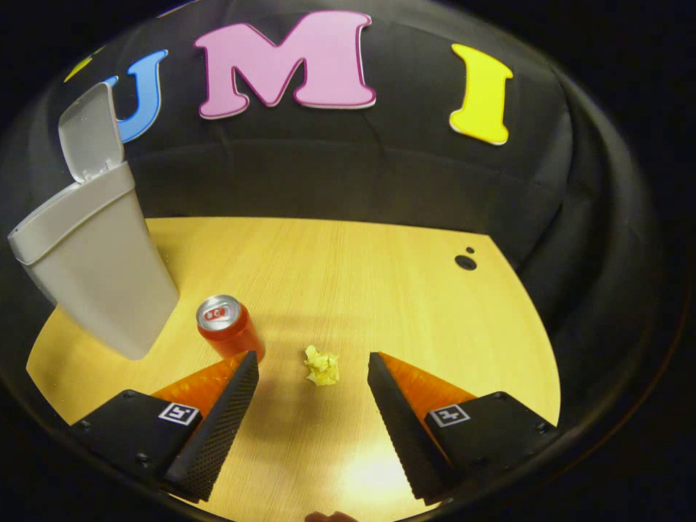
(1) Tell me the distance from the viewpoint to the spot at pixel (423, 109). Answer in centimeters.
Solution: 36.9 centimeters
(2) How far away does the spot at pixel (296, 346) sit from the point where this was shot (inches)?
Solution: 11.7 inches
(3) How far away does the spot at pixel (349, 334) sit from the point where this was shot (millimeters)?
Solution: 324 millimeters
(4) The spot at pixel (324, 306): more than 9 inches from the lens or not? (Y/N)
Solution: Y
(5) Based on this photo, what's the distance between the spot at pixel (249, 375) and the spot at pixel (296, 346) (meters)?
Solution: 0.193 meters
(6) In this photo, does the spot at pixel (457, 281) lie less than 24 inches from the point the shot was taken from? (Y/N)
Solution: Y
